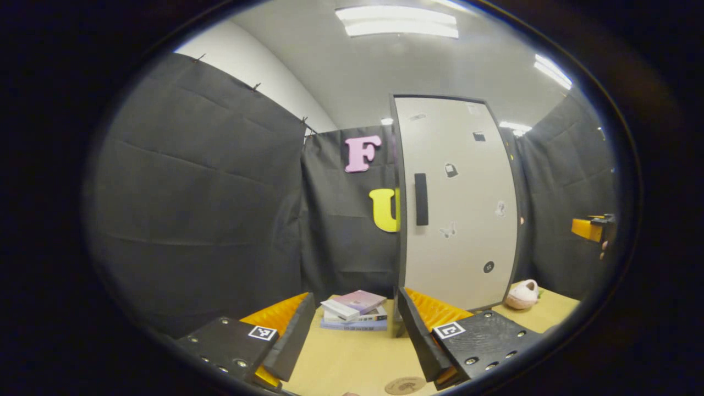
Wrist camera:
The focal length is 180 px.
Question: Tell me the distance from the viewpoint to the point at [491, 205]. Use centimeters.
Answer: 39.2 cm

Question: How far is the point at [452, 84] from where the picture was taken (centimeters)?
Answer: 165.7 cm

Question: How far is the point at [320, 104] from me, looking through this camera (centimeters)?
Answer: 271.2 cm

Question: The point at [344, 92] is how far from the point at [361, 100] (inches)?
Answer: 14.2 in

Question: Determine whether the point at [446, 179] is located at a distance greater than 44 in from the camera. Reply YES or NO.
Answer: NO

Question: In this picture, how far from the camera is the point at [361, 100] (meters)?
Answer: 2.594 m

